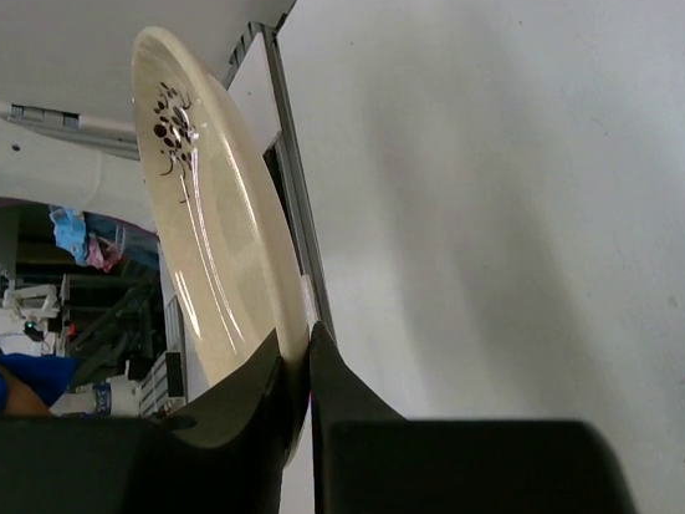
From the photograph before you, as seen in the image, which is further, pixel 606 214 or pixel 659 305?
pixel 606 214

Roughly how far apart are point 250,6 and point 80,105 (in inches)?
13.45

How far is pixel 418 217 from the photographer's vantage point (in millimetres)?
421

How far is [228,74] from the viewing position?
824 millimetres

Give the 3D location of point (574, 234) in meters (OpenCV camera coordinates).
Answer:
(0.142, -0.013, 0.303)

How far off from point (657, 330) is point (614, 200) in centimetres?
7.6

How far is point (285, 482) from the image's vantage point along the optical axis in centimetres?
56.4

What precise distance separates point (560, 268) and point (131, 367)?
3.570 ft

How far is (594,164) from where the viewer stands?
11.69 inches

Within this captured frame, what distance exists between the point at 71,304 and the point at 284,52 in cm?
300.4

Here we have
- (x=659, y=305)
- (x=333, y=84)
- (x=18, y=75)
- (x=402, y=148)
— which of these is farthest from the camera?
(x=18, y=75)

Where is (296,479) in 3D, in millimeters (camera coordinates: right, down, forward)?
(-53, 255, 544)

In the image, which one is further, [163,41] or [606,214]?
[606,214]

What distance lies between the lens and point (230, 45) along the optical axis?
2.555ft

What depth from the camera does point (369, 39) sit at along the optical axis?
498mm

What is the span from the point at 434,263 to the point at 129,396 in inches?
40.01

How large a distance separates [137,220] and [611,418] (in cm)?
46.1

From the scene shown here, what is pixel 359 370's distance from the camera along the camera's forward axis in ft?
1.55

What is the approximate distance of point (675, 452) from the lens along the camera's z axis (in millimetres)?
249

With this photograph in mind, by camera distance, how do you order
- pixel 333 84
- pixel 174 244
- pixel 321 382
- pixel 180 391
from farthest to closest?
pixel 180 391 > pixel 333 84 > pixel 174 244 > pixel 321 382

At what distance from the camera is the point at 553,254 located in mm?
314

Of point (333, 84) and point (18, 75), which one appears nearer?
point (333, 84)

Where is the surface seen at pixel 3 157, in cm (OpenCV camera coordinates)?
(-29.3, -8.6, 40.9)
